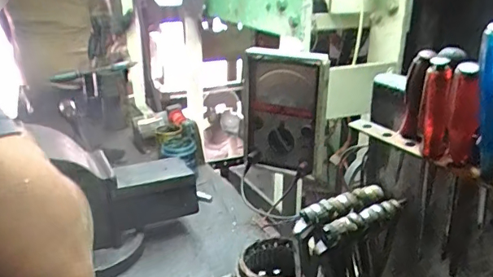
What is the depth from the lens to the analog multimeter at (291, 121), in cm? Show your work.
Edge pixels: (285, 50), (285, 169)
Physical size parallel to the image plane ≈ 17.1 cm
Size in pixels = 169 − 50 = 119 px
Focal length ≈ 460 px
Depth = focal length × physical size / size in pixels = 460 × 17.1 / 119 = 66.1 cm
